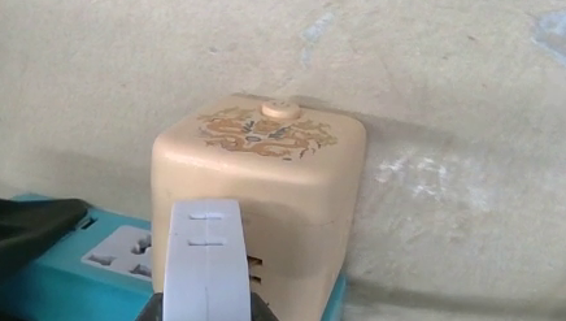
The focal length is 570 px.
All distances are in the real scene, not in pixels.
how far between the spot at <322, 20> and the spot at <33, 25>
0.119 metres

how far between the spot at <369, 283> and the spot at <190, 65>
0.108 metres

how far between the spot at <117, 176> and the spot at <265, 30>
0.092 metres

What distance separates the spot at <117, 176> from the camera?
0.238 metres

